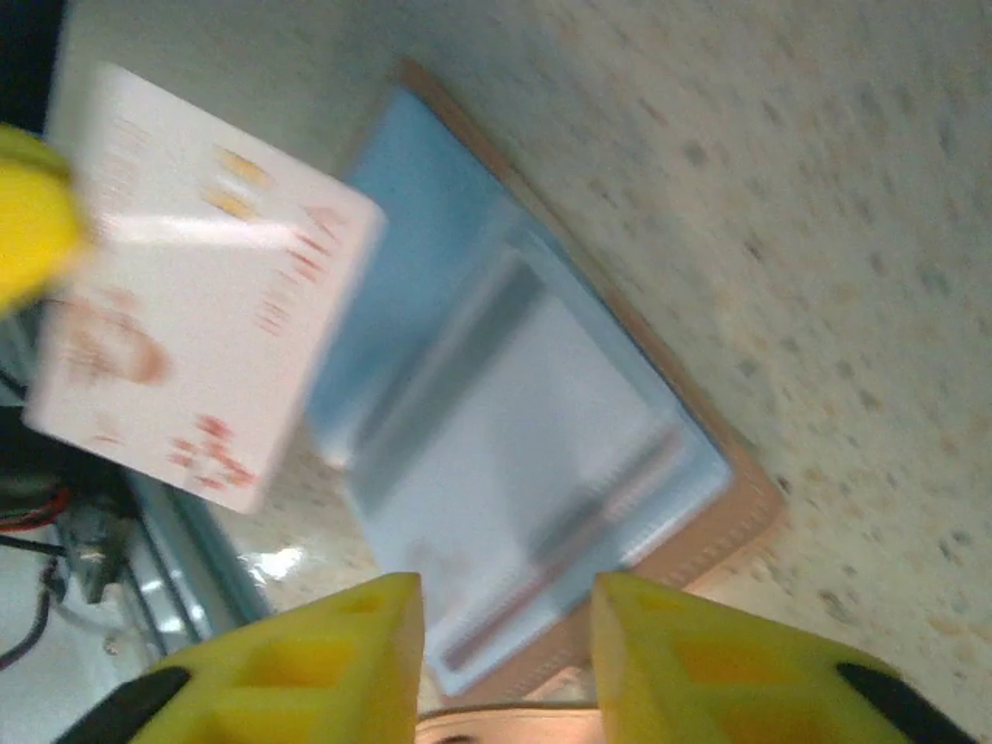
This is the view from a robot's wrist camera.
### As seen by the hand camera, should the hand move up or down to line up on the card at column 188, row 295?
Up

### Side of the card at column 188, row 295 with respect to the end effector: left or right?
Left

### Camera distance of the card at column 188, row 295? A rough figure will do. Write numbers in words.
Thirteen centimetres

